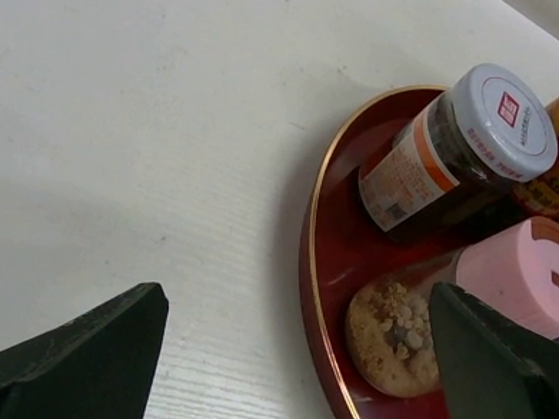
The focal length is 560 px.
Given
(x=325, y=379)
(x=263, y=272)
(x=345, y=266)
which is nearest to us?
(x=325, y=379)

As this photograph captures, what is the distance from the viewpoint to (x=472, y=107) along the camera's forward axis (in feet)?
0.822

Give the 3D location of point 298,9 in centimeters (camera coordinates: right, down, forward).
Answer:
(1.3, -13.4, 37.9)

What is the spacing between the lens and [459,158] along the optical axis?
10.19 inches

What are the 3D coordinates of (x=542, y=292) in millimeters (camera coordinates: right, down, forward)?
(96, 30, 196)

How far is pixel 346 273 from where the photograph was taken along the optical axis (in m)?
0.297

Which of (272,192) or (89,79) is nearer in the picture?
(89,79)

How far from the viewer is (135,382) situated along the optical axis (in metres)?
0.128

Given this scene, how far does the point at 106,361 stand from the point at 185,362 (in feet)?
0.432

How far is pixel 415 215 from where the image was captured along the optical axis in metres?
0.294

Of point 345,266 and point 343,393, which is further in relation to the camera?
point 345,266

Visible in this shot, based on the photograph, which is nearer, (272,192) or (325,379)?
(325,379)

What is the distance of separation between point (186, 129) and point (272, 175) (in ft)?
0.168

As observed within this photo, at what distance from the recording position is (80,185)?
25.1 cm

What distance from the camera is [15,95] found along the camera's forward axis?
255mm

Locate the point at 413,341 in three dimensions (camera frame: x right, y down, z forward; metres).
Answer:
(0.064, 0.062, 0.258)

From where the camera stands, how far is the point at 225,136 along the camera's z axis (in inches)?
11.87

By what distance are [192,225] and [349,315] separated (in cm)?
8.9

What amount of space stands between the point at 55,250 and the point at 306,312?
11.4cm

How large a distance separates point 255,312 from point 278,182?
76mm

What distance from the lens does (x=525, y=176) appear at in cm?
25.4

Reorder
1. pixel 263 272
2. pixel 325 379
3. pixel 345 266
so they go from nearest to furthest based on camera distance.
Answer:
pixel 325 379 → pixel 263 272 → pixel 345 266

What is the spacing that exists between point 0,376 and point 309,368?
0.195m
